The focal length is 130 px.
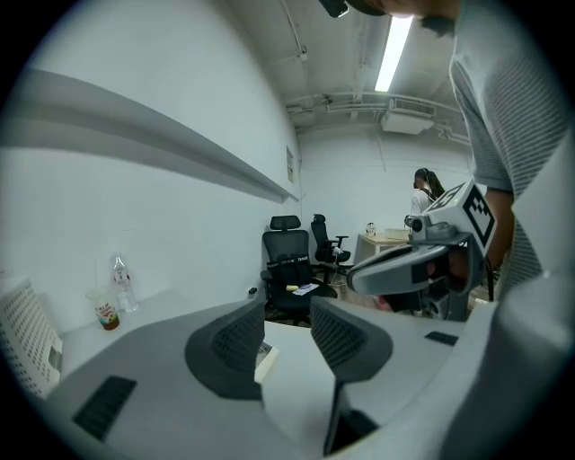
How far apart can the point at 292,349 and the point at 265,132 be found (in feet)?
5.26

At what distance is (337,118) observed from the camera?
230.8 centimetres

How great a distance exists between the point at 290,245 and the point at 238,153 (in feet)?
3.47

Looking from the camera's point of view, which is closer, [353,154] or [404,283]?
[404,283]

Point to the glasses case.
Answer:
(265,355)

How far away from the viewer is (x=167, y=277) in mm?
497

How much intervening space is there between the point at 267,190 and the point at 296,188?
3.184 ft

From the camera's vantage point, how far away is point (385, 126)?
1.86 meters

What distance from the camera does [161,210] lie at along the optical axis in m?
0.48

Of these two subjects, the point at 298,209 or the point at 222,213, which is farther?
the point at 298,209

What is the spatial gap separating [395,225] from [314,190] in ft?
5.96

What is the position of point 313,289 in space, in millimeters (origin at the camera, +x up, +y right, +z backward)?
(-505, 229, -1111)

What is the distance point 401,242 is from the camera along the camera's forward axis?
149.9 centimetres

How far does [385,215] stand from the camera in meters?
2.31

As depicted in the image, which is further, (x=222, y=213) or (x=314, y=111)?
(x=314, y=111)

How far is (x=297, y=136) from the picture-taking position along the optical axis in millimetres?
2684

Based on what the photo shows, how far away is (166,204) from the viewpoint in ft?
1.65

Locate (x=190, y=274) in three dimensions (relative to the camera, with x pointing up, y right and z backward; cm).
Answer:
(-23.1, -52.3, -62.3)
